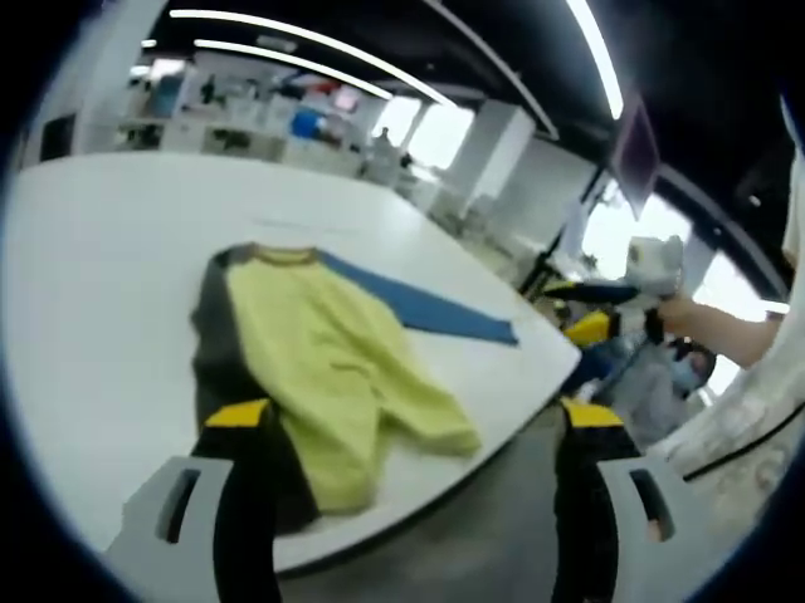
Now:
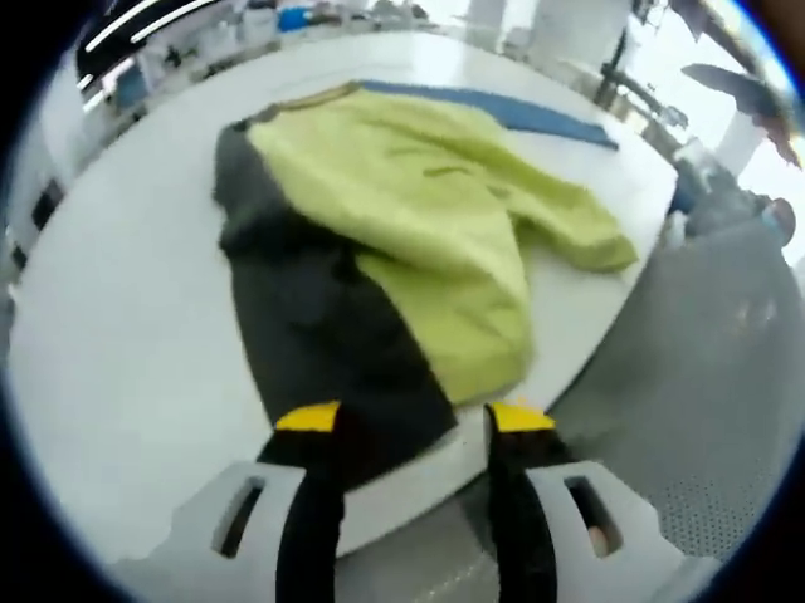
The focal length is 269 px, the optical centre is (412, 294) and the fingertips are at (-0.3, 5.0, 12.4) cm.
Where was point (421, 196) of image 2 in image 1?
[324, 383]
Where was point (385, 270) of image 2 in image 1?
[292, 426]
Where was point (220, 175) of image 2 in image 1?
[201, 302]
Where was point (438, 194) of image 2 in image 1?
[335, 384]
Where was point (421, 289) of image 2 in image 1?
[311, 444]
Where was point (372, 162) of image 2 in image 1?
[301, 341]
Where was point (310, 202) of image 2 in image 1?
[256, 366]
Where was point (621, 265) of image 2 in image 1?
[468, 449]
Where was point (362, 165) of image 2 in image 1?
[294, 341]
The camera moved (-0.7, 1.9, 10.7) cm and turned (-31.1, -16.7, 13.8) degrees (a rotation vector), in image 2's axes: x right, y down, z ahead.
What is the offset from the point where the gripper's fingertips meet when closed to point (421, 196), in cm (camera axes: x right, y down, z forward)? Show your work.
In image 1: (324, 383)
Lens distortion: too large to triangulate
Depth by eye ≈ 16.4 cm
Right of the camera ≈ 0.6 cm
Down from the camera ≈ -6.3 cm
From the fingertips = (right, down, depth) - fingertips = (0.6, -6.3, 16.4) - (-0.3, 5.0, 12.4) = (0.9, -11.3, 4.0) cm
Is that point where the fingertips would close? no
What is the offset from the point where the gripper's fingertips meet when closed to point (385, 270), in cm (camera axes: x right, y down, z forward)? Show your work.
In image 1: (292, 426)
Lens distortion: too large to triangulate
Depth by eye ≈ 14.7 cm
Right of the camera = (x - centre x) · depth / focal length = (385 - 412) · 14.7 / 269 = -1.5 cm
Down from the camera = (y - centre y) · depth / focal length = (270 - 294) · 14.7 / 269 = -1.3 cm
From the fingertips = (right, down, depth) - fingertips = (-1.5, -1.3, 14.7) - (-0.3, 5.0, 12.4) = (-1.2, -6.3, 2.3) cm
Is that point where the fingertips would close? no
